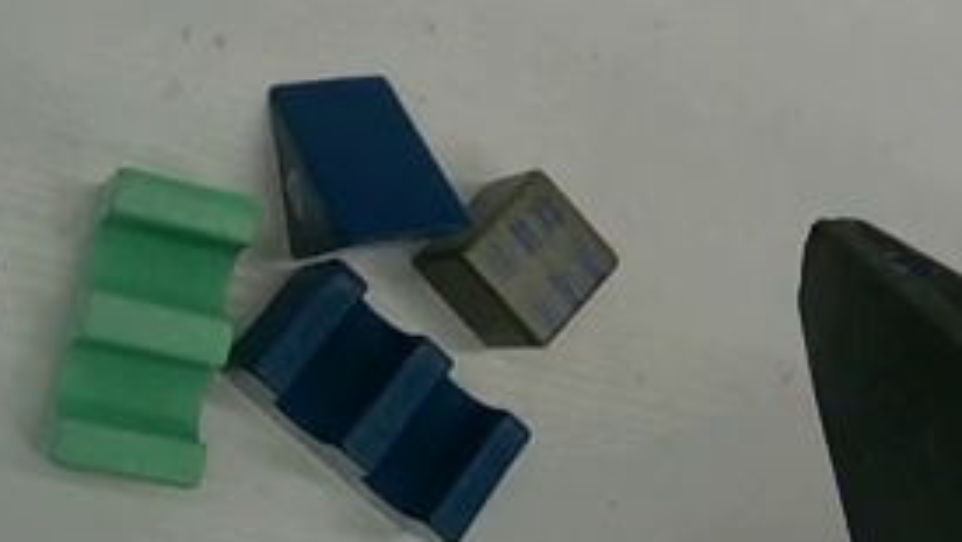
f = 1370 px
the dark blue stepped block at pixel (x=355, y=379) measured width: 3 cm
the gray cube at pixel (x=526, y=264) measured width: 4 cm
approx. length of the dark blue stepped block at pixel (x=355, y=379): 6 cm
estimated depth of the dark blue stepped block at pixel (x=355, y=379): 29 cm
